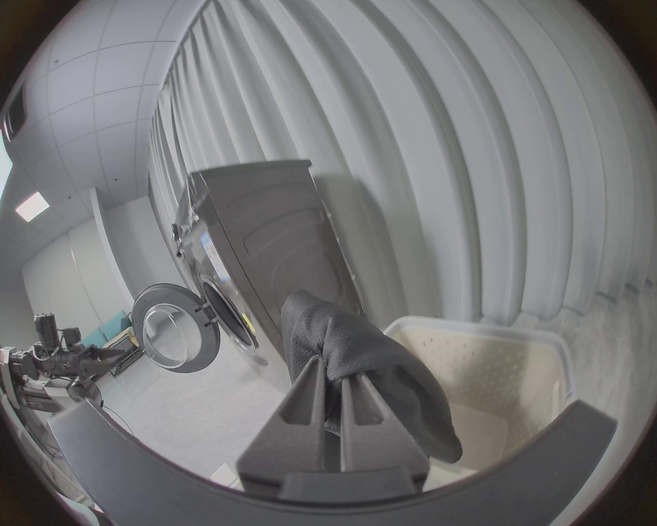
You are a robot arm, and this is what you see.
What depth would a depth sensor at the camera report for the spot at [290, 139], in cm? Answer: 74.3 cm
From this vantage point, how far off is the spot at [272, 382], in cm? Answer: 67.7 cm
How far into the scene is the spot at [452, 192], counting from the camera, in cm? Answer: 46.4 cm
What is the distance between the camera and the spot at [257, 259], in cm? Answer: 38.9 cm
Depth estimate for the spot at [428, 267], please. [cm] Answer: 68.7 cm
